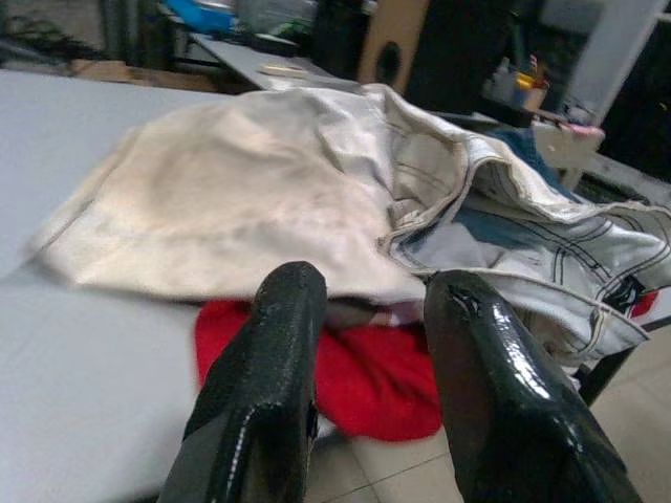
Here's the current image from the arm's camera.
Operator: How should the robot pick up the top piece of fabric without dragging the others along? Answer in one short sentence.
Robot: Pinch only the top layer at a loose fold and lift it slowly.
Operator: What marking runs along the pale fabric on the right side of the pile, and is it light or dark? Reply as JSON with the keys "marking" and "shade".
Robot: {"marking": "lines of stitching", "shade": "dark"}
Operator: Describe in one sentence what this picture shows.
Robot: Two black gripper fingers point toward a pile of crumpled fabric, including cream, red and blue pieces, at the edge of a pale table in a cluttered room.
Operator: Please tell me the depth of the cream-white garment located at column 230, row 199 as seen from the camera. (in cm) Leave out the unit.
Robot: 34.3
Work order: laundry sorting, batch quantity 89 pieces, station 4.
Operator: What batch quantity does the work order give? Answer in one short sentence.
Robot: The batch quantity is 89 pieces.
